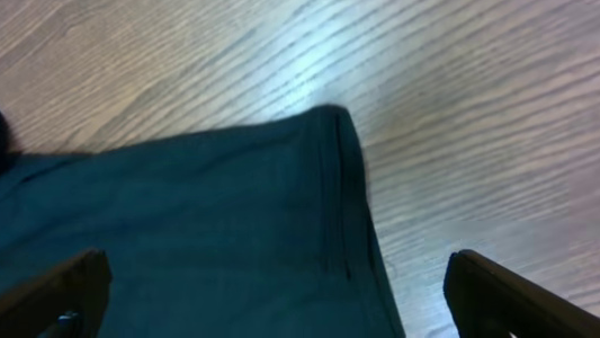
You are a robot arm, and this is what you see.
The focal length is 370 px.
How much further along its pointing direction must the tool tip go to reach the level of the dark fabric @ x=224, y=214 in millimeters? 188 mm
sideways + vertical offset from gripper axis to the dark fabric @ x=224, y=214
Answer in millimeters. 47 mm to the left, 125 mm down
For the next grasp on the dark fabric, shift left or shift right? left
